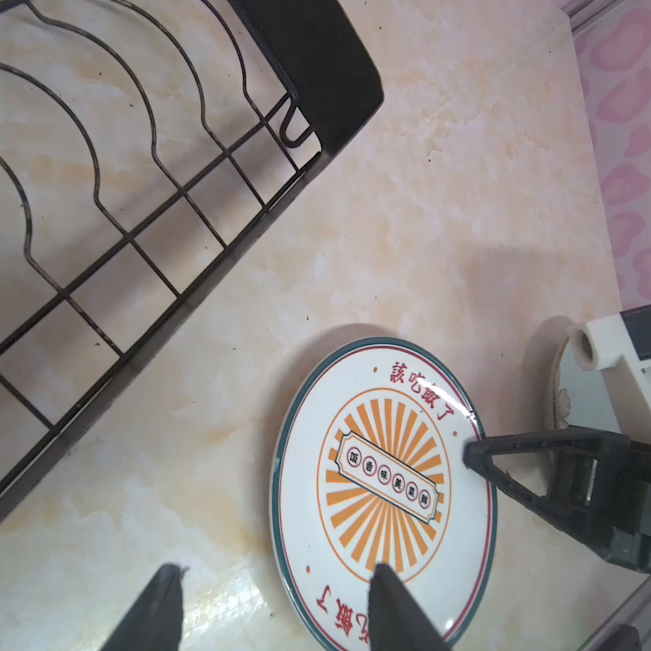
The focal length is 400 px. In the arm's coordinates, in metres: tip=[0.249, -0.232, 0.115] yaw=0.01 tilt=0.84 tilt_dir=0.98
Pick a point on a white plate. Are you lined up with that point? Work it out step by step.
White plate: pixel (377, 497)
Going straight down, the gripper lands at: (141, 520)
Error right in the image ≈ 0.145 m
Error up in the image ≈ 0.001 m
Image right, in the arm's axes = (cos(yaw), sin(yaw)) = (cos(0.01), sin(0.01)) = (1.000, 0.010)
Image up, in the arm's axes = (-sin(yaw), cos(yaw)) = (-0.010, 1.000)
Move = error right · image right + error up · image up = 0.145 · (1.000, 0.010) + 0.001 · (-0.010, 1.000) = (0.145, 0.002) m
Goal = tip + move = (0.249, -0.232) + (0.145, 0.002) = (0.394, -0.230) m
Length of the move = √(0.145² + 0.002²) = 0.145 m
Lined up (within 0.02 m)? 0.145 ≥ 0.02, so no
